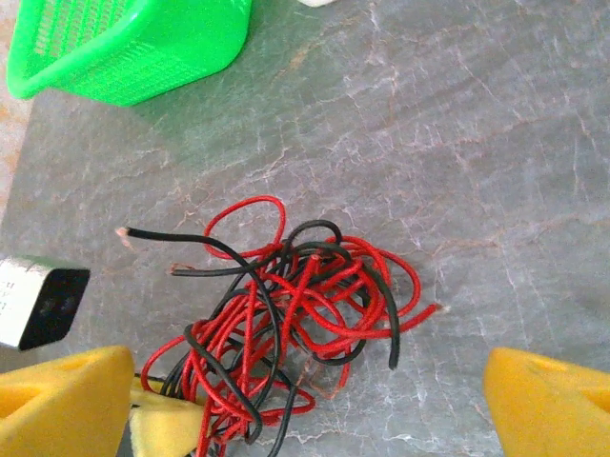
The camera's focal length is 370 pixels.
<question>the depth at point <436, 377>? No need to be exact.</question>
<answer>~18 cm.</answer>
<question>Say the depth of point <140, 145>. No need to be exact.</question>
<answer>~38 cm.</answer>
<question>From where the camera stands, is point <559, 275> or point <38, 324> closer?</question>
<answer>Point <559, 275>.</answer>
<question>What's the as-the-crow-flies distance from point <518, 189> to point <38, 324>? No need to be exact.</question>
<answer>~24 cm.</answer>
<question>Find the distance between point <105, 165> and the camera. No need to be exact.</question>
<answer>~41 cm.</answer>
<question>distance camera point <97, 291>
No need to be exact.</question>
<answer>~36 cm.</answer>
